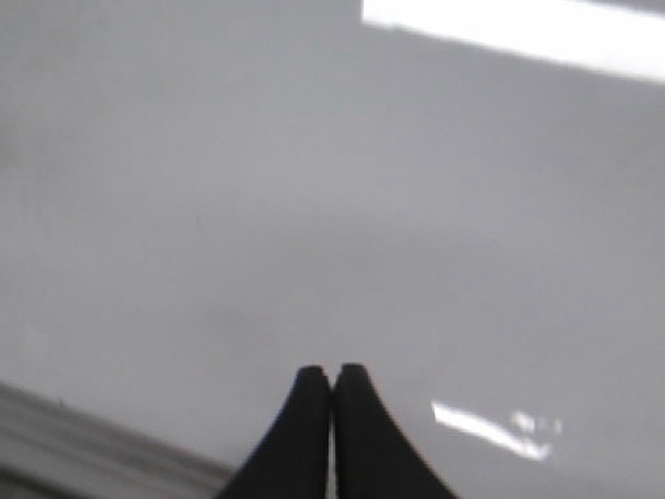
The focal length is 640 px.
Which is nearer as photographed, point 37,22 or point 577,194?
point 577,194

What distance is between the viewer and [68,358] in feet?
0.57

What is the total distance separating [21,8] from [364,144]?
0.11 meters

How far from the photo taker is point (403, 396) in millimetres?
165

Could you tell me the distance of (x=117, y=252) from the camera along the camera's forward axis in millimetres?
176

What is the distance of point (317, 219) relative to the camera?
0.17 meters

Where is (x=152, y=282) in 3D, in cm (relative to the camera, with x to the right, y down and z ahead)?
(-4.9, 0.9, 17.5)

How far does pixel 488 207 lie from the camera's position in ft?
0.55

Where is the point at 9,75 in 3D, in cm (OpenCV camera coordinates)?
(-9.3, -5.0, 18.5)

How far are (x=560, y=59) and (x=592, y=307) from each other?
0.214ft

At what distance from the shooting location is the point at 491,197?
16.7cm

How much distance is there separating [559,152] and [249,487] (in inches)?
4.92

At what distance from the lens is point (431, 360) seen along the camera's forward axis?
16.5cm

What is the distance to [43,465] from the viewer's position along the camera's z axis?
168 mm

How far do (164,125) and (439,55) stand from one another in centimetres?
7.8

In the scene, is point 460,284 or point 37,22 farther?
point 37,22

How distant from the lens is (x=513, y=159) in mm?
168

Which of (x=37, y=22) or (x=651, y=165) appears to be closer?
(x=651, y=165)

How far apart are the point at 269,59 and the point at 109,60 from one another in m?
0.05

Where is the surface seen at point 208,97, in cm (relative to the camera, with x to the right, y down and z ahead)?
(-3.5, -4.2, 17.9)

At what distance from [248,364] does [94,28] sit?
0.345 ft
